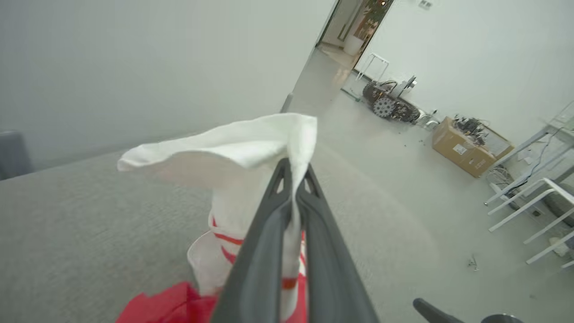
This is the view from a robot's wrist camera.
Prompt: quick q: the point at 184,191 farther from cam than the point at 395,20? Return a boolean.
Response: False

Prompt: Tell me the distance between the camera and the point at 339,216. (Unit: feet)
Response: 1.2

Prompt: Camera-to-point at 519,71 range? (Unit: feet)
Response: 7.4

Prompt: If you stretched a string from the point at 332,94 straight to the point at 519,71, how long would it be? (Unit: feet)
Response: 6.8

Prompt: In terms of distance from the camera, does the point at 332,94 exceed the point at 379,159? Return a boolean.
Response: True

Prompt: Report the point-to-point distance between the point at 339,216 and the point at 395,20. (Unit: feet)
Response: 11.2

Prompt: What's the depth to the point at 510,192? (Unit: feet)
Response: 6.7

